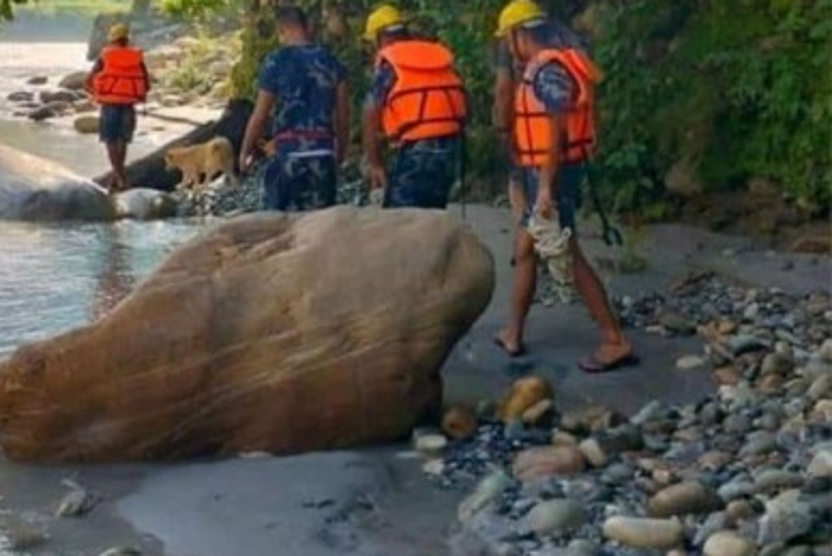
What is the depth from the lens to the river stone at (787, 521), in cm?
630.1
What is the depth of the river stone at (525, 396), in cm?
855.5
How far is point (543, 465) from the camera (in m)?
7.688
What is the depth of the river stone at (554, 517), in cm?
696.5
